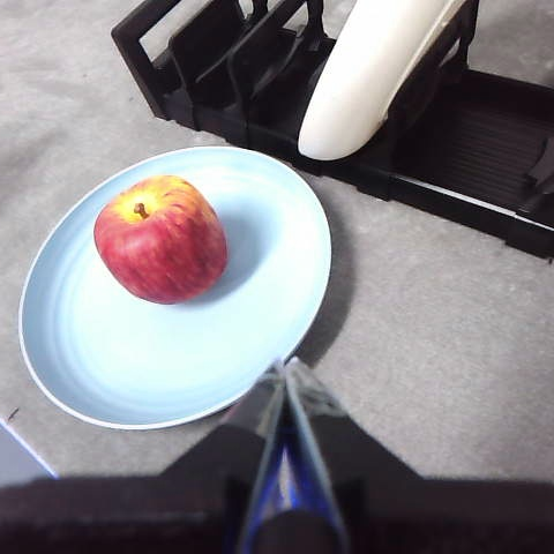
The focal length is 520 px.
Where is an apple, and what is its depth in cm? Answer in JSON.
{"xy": [159, 239], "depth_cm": 27.5}
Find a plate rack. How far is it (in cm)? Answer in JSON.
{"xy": [485, 139], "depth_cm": 34.3}
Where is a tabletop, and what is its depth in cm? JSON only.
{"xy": [462, 335], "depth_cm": 28.3}
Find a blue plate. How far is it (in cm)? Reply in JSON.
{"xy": [255, 313], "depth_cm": 31.1}
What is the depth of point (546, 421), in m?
0.252
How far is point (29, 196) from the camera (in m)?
0.416
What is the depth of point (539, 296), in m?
0.286
